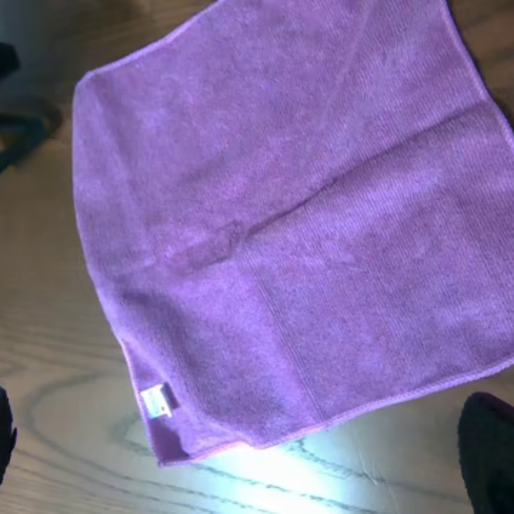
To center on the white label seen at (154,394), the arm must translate left.
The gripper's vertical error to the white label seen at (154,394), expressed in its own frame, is 16 cm down.
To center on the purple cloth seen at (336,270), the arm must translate right.
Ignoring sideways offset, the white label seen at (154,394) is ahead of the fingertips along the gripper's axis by 19 cm.
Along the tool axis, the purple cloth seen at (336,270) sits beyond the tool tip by 19 cm.
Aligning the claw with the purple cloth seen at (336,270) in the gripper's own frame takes 6 cm right and 6 cm down.
